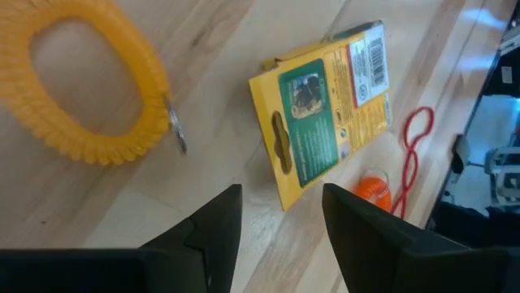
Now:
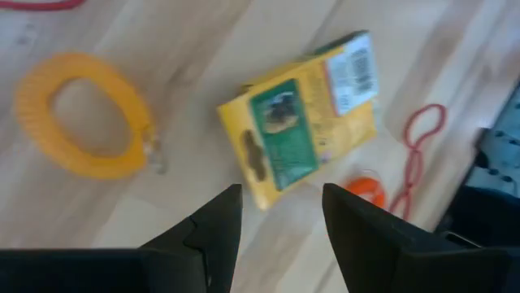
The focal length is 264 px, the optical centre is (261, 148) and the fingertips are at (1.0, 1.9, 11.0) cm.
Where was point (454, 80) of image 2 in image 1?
[439, 86]
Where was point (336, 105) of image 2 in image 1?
[356, 94]
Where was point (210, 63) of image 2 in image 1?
[236, 29]
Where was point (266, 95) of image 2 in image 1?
[294, 74]
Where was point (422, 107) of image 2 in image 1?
[417, 108]
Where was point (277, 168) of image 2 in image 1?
[301, 159]
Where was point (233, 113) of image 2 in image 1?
[263, 90]
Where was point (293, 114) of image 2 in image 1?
[318, 99]
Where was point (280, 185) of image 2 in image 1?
[303, 180]
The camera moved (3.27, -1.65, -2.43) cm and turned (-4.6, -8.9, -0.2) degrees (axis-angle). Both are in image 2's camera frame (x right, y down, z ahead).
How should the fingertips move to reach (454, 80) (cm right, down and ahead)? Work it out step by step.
Match in image 1: (439, 86)
Lens distortion: small
With the camera's turn undone = (439, 86) rotated by (4.6, 8.9, 0.2) degrees = (512, 54)
Shift in x = 512 − 454 = 58 px
Pixels from centre = 512 − 261 = 251 px
Depth = (focal length × move right − pixels from centre × move ahead) / shift = (264 × 3.27 − 251 × (-2.43)) / 58 = (863.28 − (-609.93)) / 58 = 1473.21 / 58 = 25.4 cm
Right of the camera ≈ 18.9 cm
Down from the camera ≈ -6.7 cm
From the fingertips = (right, down, depth) − fingertips = (18.9, -6.7, 25.4) − (1.0, 1.9, 11.0) = (17.9, -8.6, 14.4) cm
Would the fingertips close on that exact spot? no
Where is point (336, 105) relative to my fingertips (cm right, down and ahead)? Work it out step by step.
Match in image 1: (356, 94)
Lens distortion: small
With the camera's turn undone = (356, 94) rotated by (4.6, 8.9, 0.2) degrees = (408, 67)
Shift in x = 408 − 336 = 72 px
Pixels from centre = 408 − 261 = 147 px
Depth = (focal length × move right − pixels from centre × move ahead) / shift = (264 × 3.27 − 147 × (-2.43)) / 72 = (863.28 − (-357.21)) / 72 = 1220.49 / 72 = 17.0 cm
Right of the camera = (x − centre x) × depth / focal length = (336 − 261) × 17.0 / 264 = 4.8 cm
Down from the camera = (y − centre y) × depth / focal length = (105 − 148) × 17.0 / 264 = -2.8 cm
From the fingertips = (right, down, depth) − fingertips = (4.8, -2.8, 17.0) − (1.0, 1.9, 11.0) = (3.8, -4.7, 6.0) cm
Would the fingertips close on that exact spot? no
